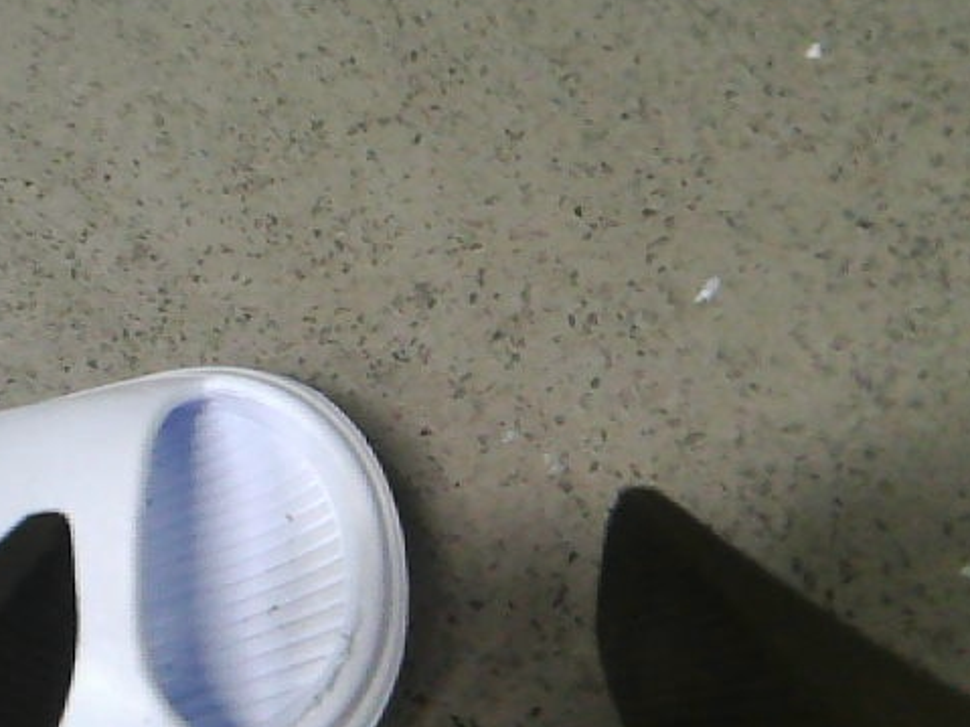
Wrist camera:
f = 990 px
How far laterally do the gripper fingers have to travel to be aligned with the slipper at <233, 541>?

2.3 cm to the left.

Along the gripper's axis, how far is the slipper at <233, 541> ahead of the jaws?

Approximately 8.4 cm.

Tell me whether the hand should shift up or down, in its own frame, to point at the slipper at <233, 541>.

Down.

